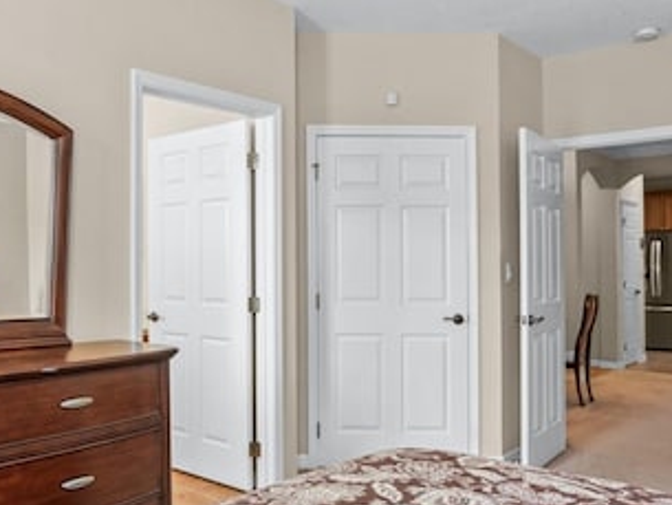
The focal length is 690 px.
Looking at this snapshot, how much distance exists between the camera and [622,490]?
5.68 feet

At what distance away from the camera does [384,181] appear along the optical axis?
4408 millimetres

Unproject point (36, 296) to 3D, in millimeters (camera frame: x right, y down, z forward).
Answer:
(-1188, 173, 2564)

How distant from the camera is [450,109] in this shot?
4.57m

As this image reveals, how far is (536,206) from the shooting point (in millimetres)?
4619

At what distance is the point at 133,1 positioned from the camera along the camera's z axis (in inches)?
120

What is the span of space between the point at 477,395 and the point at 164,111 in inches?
106

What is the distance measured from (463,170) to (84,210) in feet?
8.27

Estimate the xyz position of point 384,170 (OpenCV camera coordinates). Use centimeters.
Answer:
(27, -50, 441)

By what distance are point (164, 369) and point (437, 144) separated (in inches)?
103

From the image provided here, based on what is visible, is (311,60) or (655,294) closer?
(311,60)

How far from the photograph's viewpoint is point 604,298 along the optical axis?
929 centimetres

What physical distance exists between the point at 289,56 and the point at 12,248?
6.72ft

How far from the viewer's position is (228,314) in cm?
388

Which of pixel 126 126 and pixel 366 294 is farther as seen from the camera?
pixel 366 294

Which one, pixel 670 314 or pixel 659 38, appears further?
pixel 670 314

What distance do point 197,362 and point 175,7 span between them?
1.99m

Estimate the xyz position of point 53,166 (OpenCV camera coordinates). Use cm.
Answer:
(-115, -35, 267)

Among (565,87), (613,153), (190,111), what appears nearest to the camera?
(190,111)

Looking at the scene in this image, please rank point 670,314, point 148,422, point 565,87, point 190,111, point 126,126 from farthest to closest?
1. point 670,314
2. point 565,87
3. point 190,111
4. point 126,126
5. point 148,422

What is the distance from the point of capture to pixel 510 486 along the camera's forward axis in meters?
1.70

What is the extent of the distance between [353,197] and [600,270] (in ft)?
19.2

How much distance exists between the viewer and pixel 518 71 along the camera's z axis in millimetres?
4908
